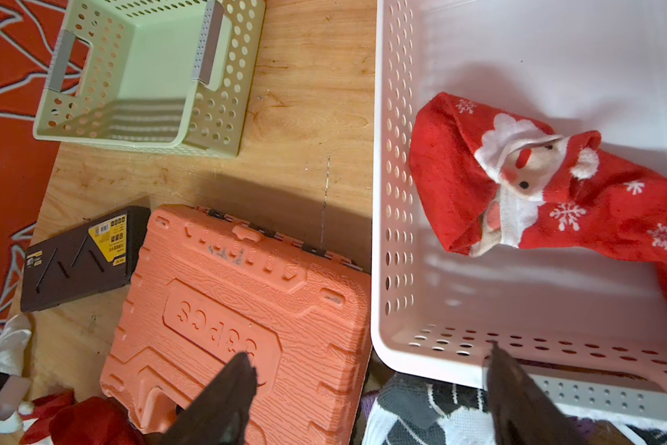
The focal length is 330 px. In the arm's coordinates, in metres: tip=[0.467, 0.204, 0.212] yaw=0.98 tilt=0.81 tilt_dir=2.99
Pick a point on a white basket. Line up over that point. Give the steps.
White basket: pixel (385, 149)
Where the gripper would land: (468, 309)
Offset right in the image ≈ -0.039 m
Offset up in the image ≈ 0.104 m
Image right, in the arm's axes = (cos(yaw), sin(yaw)) = (cos(0.98), sin(0.98)) = (0.557, 0.830)
Image up, in the arm's axes = (-sin(yaw), cos(yaw)) = (-0.830, 0.557)
Move = offset right * image right + offset up * image up = -0.039 * (0.557, 0.830) + 0.104 * (-0.830, 0.557) = (-0.108, 0.026) m
New position = tip + move = (0.467, 0.204) + (-0.108, 0.026) = (0.359, 0.230) m
Length of the move = sqrt((-0.108)^2 + 0.026^2) = 0.111 m
Lined up before the move (within 0.02 m)? 0.111 >= 0.02, so no
